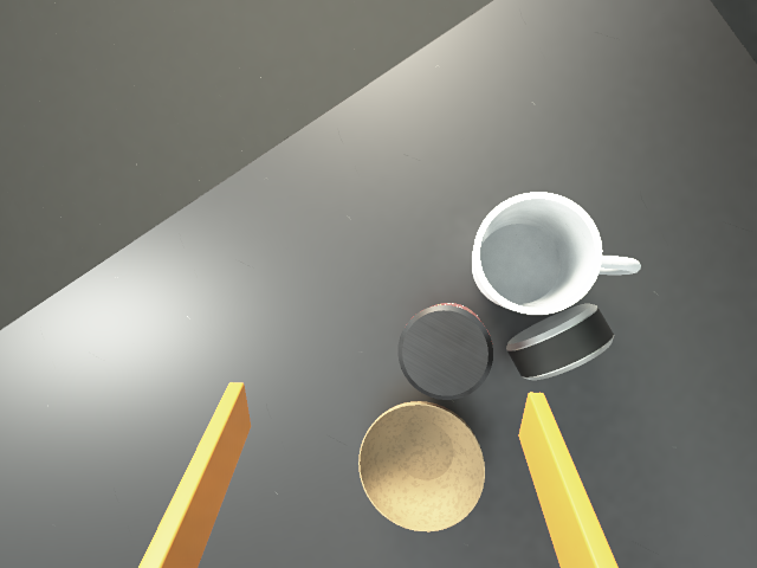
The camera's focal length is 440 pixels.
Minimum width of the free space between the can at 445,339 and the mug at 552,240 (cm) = 1.9
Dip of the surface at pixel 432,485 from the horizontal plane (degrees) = 33
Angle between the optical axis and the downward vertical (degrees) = 11
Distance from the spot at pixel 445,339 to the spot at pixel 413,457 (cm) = 17.3
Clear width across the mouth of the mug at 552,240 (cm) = 8.0
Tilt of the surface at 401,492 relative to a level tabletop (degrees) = 45
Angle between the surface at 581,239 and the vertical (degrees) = 0
